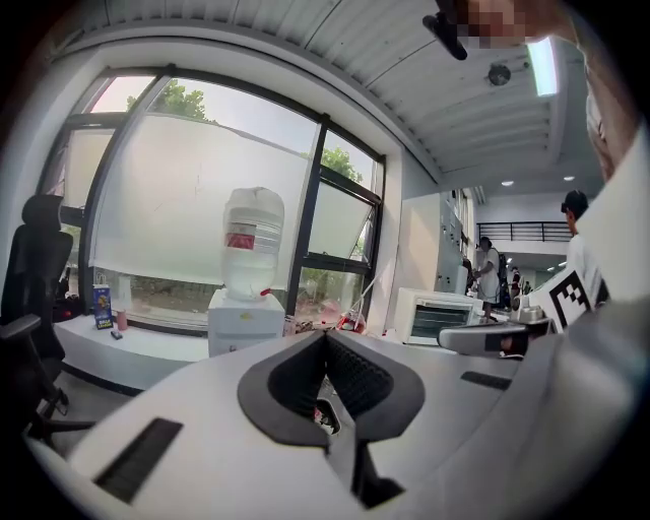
| straight-line distance the point at (301, 325) to the upturned bottle at (251, 242) | 85.6 cm |
| more distant: the upturned bottle at (251, 242) or the point at (338, 223) | the point at (338, 223) |
| depth at the point at (228, 249) | 55.3 cm |
| distance camera to the point at (189, 272) | 87.1 cm |
| camera range to the point at (334, 283) | 165.0 cm |
